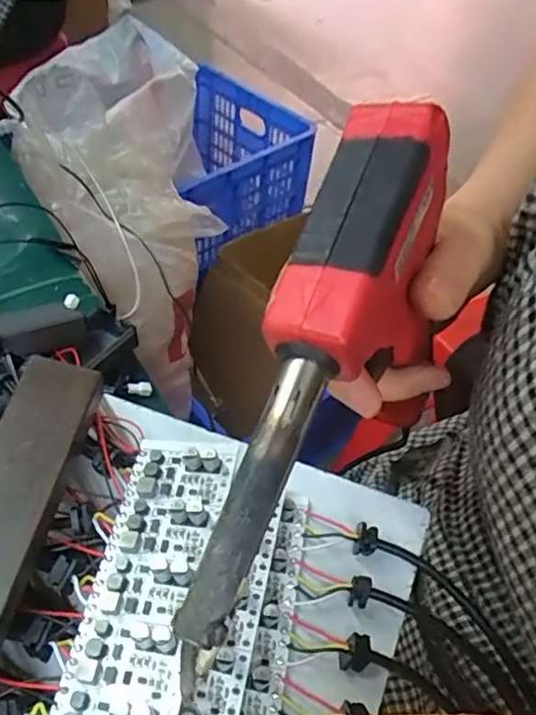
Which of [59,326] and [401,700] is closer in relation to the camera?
[401,700]

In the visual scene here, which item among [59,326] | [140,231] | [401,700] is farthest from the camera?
[140,231]

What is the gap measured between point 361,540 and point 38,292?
27.1 centimetres

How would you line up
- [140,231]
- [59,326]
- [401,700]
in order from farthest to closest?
[140,231]
[59,326]
[401,700]

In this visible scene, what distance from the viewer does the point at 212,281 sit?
1.18 metres

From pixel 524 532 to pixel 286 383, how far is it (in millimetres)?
106

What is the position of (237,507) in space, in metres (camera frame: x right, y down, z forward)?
(-0.009, 0.043, 0.152)

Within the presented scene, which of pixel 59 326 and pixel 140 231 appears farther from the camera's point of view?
pixel 140 231

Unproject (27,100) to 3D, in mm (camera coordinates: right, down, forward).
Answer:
(-449, -441, 1113)

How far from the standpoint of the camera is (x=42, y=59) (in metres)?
1.15

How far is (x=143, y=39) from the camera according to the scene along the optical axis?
1.25 meters

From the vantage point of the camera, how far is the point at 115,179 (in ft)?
2.82

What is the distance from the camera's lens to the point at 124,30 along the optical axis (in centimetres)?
121.4

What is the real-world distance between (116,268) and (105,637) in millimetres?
588

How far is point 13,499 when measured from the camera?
0.18 m

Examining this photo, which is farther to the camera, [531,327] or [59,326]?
[59,326]

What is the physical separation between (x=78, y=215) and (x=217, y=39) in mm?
1861

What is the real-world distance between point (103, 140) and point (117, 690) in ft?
2.77

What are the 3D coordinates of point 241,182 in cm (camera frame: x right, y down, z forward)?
(-6.9, -31.3, 122.3)

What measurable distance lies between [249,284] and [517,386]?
0.88 m

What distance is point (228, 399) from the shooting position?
115.7 centimetres

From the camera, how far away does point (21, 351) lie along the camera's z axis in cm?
28.4

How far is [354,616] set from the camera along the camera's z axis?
8.29 inches
